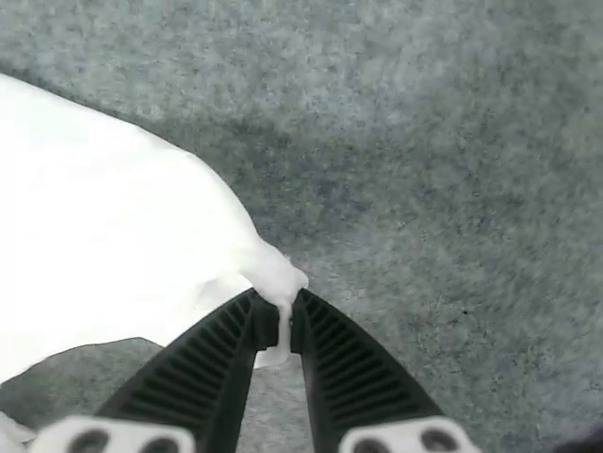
lens-to-spot at pixel column 557, row 236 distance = 19.2 cm
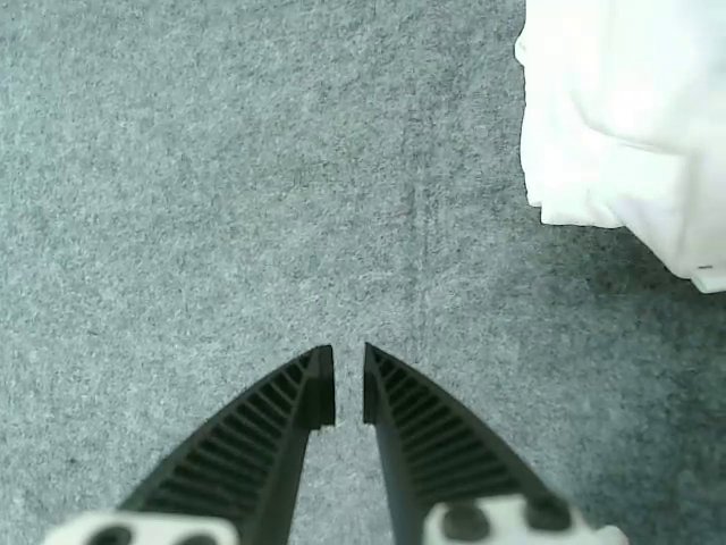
lens-to-spot at pixel column 79, row 64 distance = 37.2 cm
